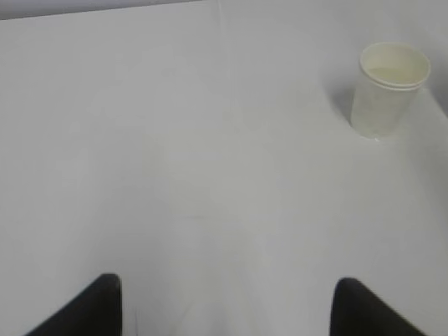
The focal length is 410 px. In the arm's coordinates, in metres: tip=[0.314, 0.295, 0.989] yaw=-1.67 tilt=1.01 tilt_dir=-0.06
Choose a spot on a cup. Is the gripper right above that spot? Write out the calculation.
Cup: at (389, 89)
Going straight down, the gripper lands: below the image
Offset right in the image ~ 0.142 m
Offset up in the image ~ 0.261 m
Image right, in the arm's axes = (cos(yaw), sin(yaw)) = (cos(-1.67), sin(-1.67)) = (-0.099, -0.995)
Image up, in the arm's axes = (-sin(yaw), cos(yaw)) = (0.995, -0.099)
Move = offset right * image right + offset up * image up = 0.142 * (-0.099, -0.995) + 0.261 * (0.995, -0.099) = (0.246, -0.167) m
New position = tip + move = (0.314, 0.295) + (0.246, -0.167) = (0.560, 0.128) m
Distance to move = sqrt(0.246**2 + (-0.167)**2) = 0.297 m
Lined up (within 0.02 m)? 0.297 >= 0.02, so no
